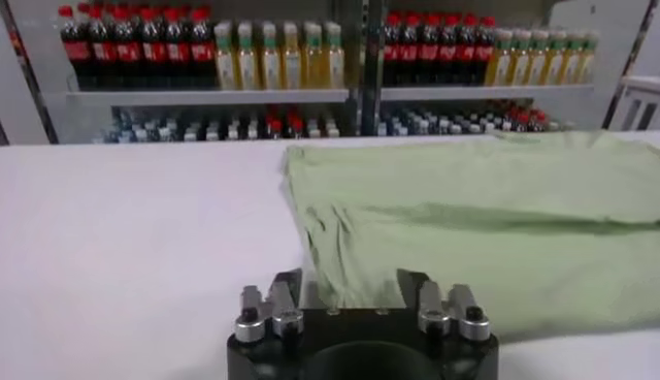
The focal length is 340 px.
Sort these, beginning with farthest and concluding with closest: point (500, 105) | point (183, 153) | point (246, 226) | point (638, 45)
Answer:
point (500, 105) > point (638, 45) > point (183, 153) > point (246, 226)

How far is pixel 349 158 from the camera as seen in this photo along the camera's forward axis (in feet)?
1.416

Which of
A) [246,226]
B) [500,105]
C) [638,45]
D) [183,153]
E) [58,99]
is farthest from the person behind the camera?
[500,105]

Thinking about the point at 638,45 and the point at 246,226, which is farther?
the point at 638,45

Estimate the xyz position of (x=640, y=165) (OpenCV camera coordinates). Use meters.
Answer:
(0.413, -0.040, 0.448)

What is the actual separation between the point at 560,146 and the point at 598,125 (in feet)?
3.692

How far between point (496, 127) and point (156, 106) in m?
1.350

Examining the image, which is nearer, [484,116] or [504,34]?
[504,34]

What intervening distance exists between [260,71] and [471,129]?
817 mm

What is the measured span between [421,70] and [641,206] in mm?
971

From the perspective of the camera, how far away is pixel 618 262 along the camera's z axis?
0.271 m

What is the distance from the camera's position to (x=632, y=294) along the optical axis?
239mm

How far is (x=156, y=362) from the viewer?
0.186m

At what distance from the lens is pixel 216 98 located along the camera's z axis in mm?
1099

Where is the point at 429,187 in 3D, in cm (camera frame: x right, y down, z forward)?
(10.9, -0.9, 37.5)

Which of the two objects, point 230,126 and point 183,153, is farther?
point 230,126

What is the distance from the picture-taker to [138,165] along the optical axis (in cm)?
40.7

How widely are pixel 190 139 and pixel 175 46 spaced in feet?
0.960

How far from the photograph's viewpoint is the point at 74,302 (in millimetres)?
221

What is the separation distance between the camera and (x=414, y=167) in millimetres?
417

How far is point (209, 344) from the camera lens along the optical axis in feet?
0.648

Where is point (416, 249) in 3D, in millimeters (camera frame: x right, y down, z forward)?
(71, 44, 281)

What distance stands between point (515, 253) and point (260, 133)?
1.077 meters
